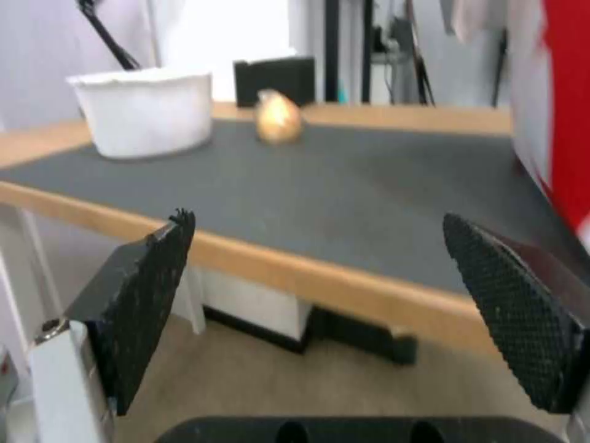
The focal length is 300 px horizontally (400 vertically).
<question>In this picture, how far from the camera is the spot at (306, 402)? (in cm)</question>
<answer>107.4 cm</answer>
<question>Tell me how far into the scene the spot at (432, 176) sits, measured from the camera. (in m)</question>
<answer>0.388 m</answer>
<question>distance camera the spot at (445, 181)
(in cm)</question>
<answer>37.3 cm</answer>
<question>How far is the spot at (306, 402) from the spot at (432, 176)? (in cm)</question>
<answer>87.7 cm</answer>
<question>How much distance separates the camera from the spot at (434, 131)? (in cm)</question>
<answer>53.7 cm</answer>
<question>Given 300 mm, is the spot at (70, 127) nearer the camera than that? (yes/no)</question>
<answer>No</answer>
